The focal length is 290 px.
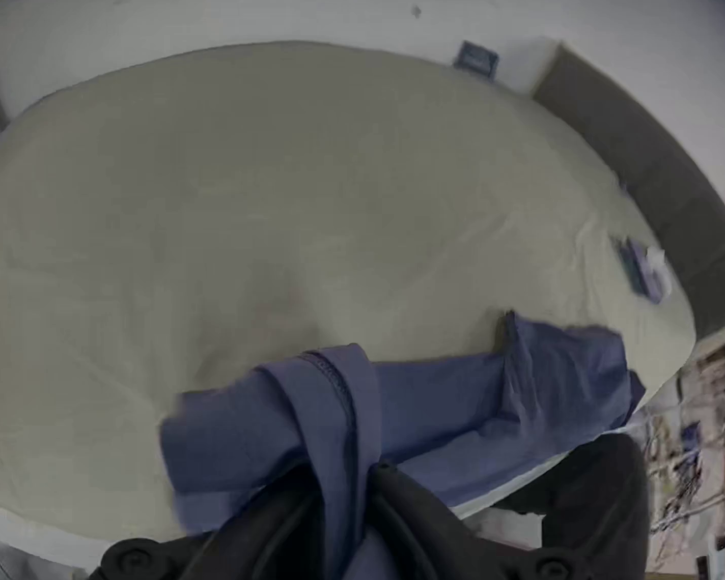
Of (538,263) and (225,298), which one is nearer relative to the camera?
(225,298)

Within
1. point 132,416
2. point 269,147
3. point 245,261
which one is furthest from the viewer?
point 269,147

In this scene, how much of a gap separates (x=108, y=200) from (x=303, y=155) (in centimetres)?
25.4

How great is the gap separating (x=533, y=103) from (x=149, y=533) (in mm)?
1380

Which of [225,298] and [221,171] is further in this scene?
[221,171]

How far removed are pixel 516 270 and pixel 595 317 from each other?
16.8 cm

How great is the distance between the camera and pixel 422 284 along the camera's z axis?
11.27 inches

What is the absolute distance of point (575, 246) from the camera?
0.41 metres

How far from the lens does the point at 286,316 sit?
23.7 centimetres

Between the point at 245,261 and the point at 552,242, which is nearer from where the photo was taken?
the point at 245,261

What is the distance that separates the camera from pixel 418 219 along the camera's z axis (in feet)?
1.08

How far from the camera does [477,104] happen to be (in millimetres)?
615

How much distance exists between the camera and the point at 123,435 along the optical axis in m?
0.16

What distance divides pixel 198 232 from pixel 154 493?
24.2cm

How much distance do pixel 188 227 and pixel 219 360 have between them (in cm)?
14.7

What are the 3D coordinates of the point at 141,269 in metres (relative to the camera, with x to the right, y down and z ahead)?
(-0.210, -0.026, 0.225)

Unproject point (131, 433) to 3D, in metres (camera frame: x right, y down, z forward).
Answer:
(-0.184, 0.108, 0.159)

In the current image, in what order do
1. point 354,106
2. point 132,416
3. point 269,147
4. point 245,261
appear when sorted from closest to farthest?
point 132,416, point 245,261, point 269,147, point 354,106

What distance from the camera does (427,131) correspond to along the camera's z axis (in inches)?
17.88

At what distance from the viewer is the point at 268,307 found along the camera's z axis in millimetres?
237

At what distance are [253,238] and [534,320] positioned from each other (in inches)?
12.47

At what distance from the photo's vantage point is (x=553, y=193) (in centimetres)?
47.3

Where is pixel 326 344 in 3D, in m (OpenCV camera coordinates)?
(-0.030, 0.045, 0.233)
